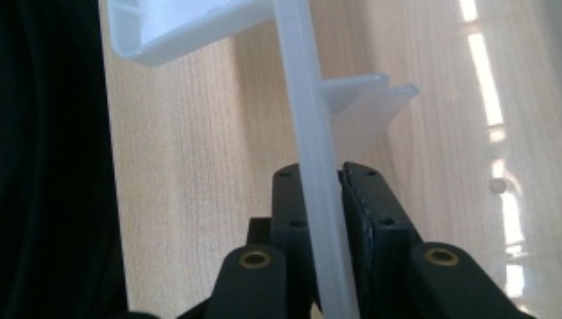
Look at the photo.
depth from camera for the spot at pixel x=249, y=149
In millimeters, please. No need to be exact.
166mm
Q: distance between the spot at pixel x=269, y=169 and the spot at pixel x=446, y=310? In millimeters, please. No need to be exact.
119mm
From where this photo was taken, how far away is the spot at pixel x=260, y=266? In millimeters, please. No need to be exact.
64mm
What's the camera's distance to the spot at pixel x=269, y=169? In millimeters, please. No need to be exact.
165mm
dist the spot at pixel x=255, y=34 to the spot at pixel x=249, y=149? In millimeters, please. No need to be exact.
51mm
I wonder if the spot at pixel x=255, y=34 is further away from the camera than the spot at pixel x=446, y=310. Reply YES or NO.
YES
